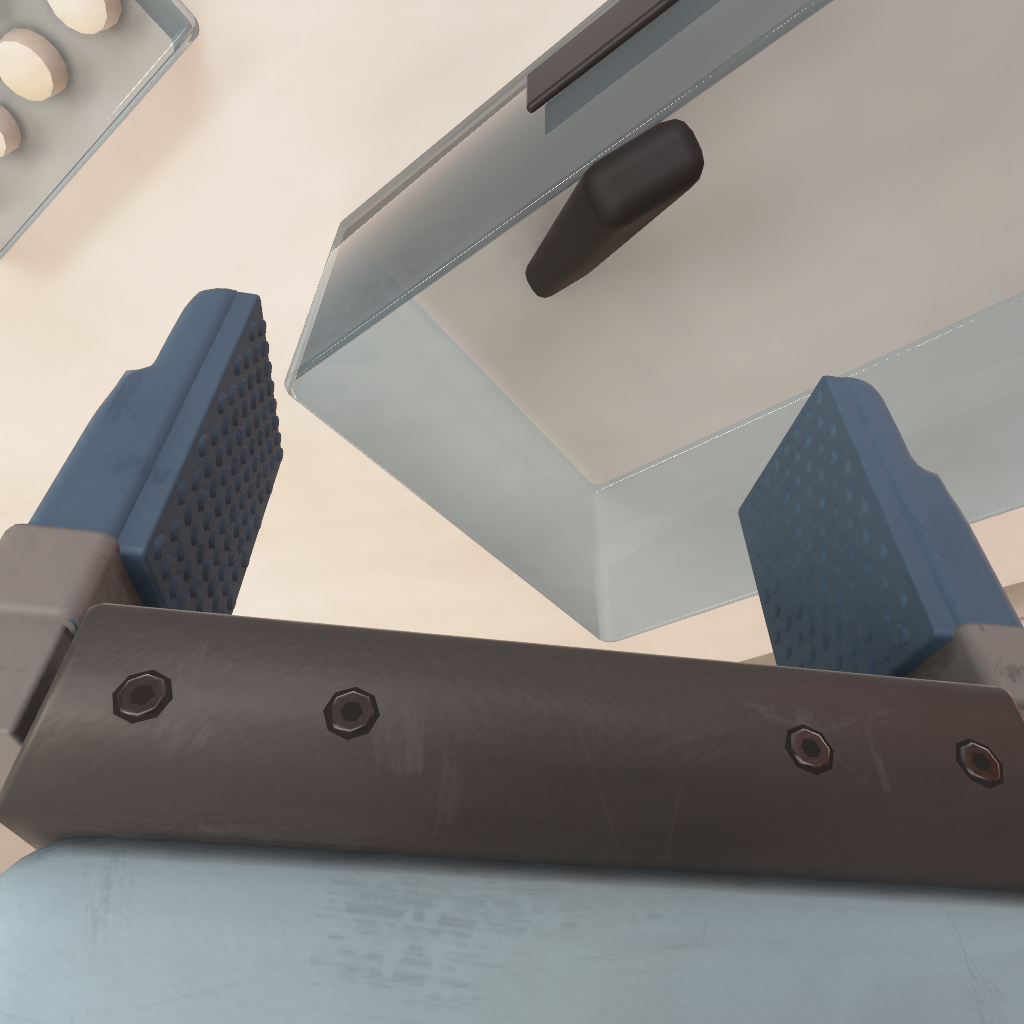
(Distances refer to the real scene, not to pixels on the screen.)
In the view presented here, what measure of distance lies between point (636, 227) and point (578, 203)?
0.041m

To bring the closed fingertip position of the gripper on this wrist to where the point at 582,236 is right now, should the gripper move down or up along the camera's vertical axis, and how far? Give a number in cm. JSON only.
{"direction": "up", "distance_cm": 10.6}

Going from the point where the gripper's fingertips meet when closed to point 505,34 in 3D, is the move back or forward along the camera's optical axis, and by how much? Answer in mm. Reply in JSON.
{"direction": "forward", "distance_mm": 283}

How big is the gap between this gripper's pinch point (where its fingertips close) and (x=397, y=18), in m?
0.395

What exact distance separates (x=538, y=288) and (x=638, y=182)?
0.208 meters

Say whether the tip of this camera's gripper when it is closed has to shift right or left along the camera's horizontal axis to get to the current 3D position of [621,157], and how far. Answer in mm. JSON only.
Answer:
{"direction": "right", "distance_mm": 38}

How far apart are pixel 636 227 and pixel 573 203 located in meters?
0.037

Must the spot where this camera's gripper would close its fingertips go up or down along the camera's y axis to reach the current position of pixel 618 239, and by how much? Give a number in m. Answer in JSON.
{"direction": "up", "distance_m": 0.111}

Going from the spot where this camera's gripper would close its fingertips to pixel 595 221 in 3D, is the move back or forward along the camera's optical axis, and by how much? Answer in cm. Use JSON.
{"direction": "forward", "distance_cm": 15.4}

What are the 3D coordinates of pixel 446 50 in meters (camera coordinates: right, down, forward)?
(-0.040, -0.279, 0.420)

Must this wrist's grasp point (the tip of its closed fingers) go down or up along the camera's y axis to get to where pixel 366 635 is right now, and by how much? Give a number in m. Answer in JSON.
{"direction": "down", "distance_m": 0.030}

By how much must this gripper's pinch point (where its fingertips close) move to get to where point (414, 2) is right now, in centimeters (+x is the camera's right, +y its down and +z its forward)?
(-6.1, -27.7, 27.2)

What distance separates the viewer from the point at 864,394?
11.7cm

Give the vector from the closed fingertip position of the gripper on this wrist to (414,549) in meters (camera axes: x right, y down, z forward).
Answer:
(-0.117, 0.061, 0.675)

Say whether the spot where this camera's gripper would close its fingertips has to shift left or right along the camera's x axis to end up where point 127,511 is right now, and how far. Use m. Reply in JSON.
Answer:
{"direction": "left", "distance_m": 0.048}

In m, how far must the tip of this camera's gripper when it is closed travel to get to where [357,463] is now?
0.589

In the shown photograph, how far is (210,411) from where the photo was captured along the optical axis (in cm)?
9.3

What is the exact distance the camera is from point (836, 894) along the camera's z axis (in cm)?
6.0

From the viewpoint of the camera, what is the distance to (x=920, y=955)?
0.056 metres

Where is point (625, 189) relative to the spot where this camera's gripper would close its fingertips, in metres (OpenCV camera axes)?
(0.040, -0.108, 0.141)
